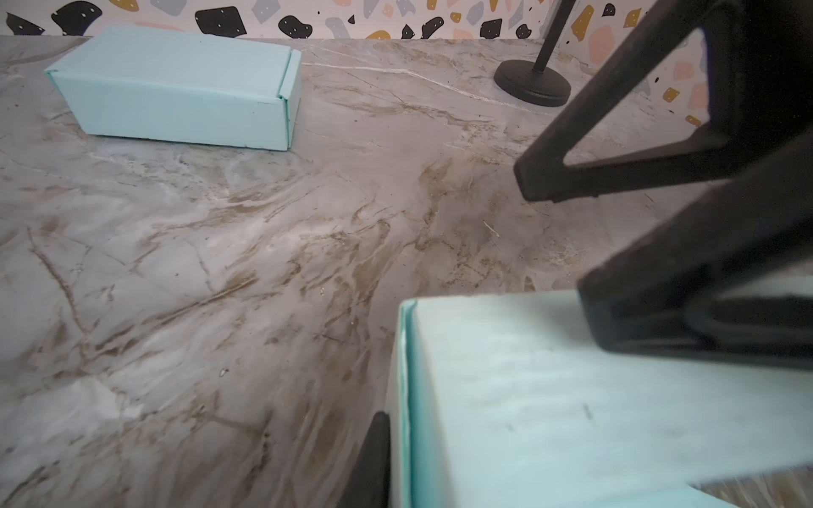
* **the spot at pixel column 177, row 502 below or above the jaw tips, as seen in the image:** below
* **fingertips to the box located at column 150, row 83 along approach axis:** 18.0 cm
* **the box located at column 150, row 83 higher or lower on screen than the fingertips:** higher
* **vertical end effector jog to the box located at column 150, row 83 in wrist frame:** 10.6 cm up
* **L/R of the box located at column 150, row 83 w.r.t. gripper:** left
